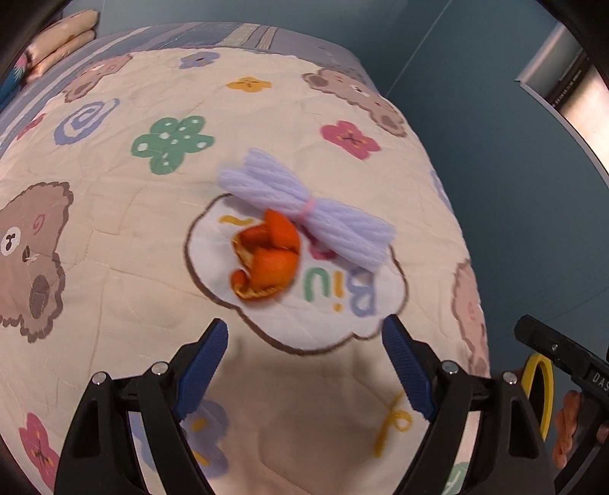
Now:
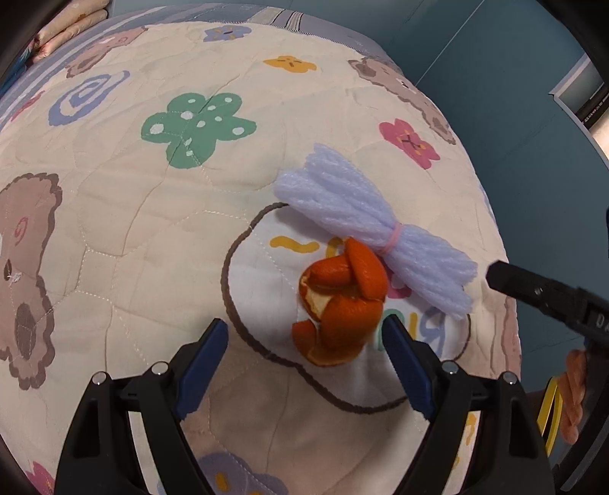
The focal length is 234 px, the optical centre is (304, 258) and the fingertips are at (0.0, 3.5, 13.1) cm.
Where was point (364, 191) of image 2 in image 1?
[284, 177]
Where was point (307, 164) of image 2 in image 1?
[242, 163]
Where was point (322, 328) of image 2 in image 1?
[252, 276]
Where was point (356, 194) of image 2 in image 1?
[277, 179]
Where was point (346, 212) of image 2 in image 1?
[265, 191]
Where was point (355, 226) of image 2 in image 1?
[273, 200]
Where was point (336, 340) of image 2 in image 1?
[260, 282]
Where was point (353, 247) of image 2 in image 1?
[270, 215]
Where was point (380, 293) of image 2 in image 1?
[289, 244]
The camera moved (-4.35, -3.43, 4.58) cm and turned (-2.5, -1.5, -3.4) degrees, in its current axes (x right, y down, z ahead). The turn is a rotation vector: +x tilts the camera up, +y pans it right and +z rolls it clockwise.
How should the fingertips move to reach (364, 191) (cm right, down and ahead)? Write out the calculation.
Match in image 1: (284, 177)
Lens distortion: small
Corrected for the turn = (284, 177) rotated by (2.5, 1.5, 3.4) degrees = (295, 165)
Parallax in x = 295 - 364 = -69 px
Pixels from centre = 295 - 304 = -9 px
Depth = (focal length · move right - pixels from centre · move ahead) / parallax = (234 · (-4.35) - (-9) · 4.58) / (-69) = (-1017.9 - (-41.22)) / (-69) = -976.68 / (-69) = 14.2 cm
Right of the camera ≈ 3.9 cm
Down from the camera ≈ -4.3 cm
Offset = (right, down, depth) - fingertips = (3.9, -4.3, 14.2) - (0.0, 3.5, 13.1) = (3.9, -7.8, 1.1) cm
Between the fingers? no
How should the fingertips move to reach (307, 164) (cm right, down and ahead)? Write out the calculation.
Match in image 1: (242, 163)
Lens distortion: too large to triangulate
Estimated depth ≈ 13.3 cm
Right of the camera ≈ 0.2 cm
Down from the camera ≈ -5.7 cm
Offset = (right, down, depth) - fingertips = (0.2, -5.7, 13.3) - (0.0, 3.5, 13.1) = (0.2, -9.2, 0.2) cm
Between the fingers? no
